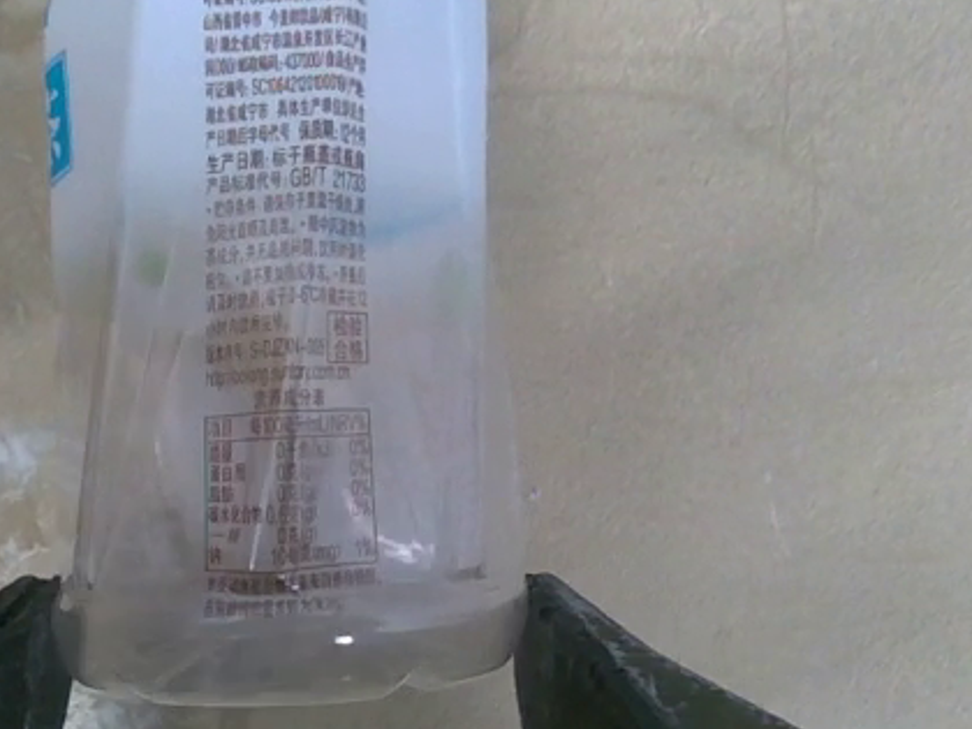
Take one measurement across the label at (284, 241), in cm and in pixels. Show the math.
Real span ≈ 1.8 cm
Opposite edges: (206, 242), (366, 240)
Apparent span = √((366 − 206)² + (242 − 240)²) = 160 px
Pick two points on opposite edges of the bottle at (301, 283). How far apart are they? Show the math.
Real span ≈ 5.2 cm
Opposite edges: (60, 288), (488, 280)
Apparent span = √((488 − 60)² + (288 − 280)²) = 428 px
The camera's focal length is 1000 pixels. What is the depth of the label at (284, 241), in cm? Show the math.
Distance from the camera = focal length × real span / apparent span = 1000 × 1.8 / 160 = 11.2 cm
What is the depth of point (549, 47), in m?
0.180
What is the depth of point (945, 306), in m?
0.177
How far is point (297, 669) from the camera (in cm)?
11.1
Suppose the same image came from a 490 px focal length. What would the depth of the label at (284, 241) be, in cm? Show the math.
Distance from the camera = focal length × real span / apparent span = 490 × 1.8 / 160 = 5.5 cm
